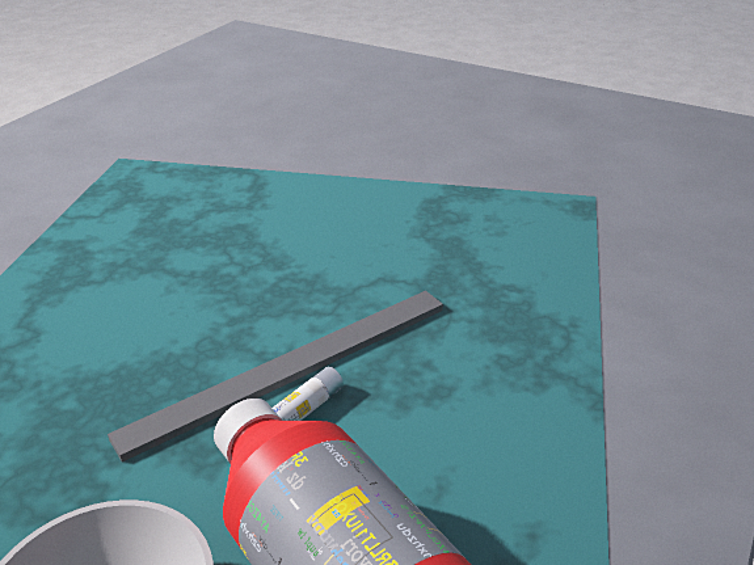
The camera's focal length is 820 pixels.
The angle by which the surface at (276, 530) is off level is 48 deg.
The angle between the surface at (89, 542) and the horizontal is 47 deg.
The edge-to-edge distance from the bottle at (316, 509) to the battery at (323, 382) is 1.5 cm.
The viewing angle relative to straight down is 54 deg.
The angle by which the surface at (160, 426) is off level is 1 deg.
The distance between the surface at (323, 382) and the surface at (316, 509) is 13.2 cm.
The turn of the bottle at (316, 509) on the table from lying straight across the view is 55 deg.
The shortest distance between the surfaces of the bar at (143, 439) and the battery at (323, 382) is 1.1 cm.
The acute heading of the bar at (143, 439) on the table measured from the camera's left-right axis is 35 deg.
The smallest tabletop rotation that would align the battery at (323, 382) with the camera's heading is 42 deg.
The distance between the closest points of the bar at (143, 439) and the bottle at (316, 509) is 4.6 cm.
